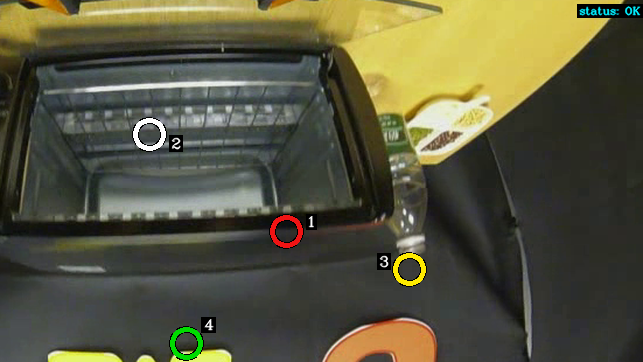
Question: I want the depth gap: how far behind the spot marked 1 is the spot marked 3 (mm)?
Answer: 507

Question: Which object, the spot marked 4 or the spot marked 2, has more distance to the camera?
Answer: spot marked 4

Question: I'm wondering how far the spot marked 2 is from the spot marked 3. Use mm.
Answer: 606

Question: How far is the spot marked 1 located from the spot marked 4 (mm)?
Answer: 494

